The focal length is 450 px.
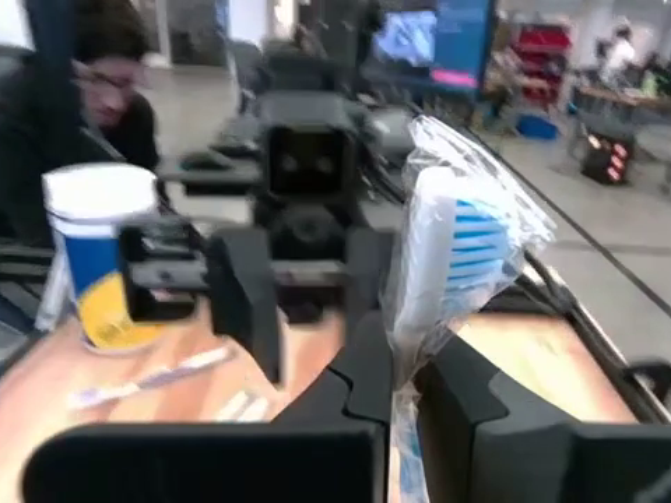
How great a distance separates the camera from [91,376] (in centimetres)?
52.9

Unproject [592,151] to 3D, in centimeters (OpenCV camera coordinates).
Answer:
(265.0, -103.1, 454.3)

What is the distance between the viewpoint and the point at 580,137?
212.92 inches

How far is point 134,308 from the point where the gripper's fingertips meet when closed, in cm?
17.9

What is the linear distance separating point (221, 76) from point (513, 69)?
3.542 m

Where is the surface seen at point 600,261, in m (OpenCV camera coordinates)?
(1.754, 0.070, 2.909)

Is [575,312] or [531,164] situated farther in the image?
[531,164]

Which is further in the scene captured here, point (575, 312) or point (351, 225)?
point (575, 312)

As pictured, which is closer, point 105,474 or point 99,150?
point 105,474

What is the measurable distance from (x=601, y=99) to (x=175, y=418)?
6112 millimetres

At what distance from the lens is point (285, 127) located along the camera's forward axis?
0.728ft

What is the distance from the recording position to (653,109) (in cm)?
461.5

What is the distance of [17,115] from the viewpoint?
606mm

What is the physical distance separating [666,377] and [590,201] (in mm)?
3974

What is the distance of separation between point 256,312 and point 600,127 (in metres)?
5.397

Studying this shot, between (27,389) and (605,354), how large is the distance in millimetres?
698

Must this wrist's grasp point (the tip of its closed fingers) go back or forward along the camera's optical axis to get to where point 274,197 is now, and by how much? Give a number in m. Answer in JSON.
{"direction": "forward", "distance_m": 0.135}

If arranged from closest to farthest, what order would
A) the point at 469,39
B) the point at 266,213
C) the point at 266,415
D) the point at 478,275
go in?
the point at 478,275
the point at 266,213
the point at 266,415
the point at 469,39

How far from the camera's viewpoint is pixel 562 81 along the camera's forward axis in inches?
214.67

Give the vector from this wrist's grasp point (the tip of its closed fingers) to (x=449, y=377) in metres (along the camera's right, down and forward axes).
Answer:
(0.002, 0.001, -0.038)

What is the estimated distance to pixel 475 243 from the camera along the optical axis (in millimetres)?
78

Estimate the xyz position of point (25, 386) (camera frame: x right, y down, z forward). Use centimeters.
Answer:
(-34.0, 14.9, 51.1)

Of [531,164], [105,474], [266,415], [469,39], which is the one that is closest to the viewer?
[105,474]

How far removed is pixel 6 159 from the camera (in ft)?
2.104

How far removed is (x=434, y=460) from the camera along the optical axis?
0.077 m

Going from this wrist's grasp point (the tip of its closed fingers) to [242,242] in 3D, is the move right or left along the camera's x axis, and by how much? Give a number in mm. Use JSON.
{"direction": "left", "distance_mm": 58}
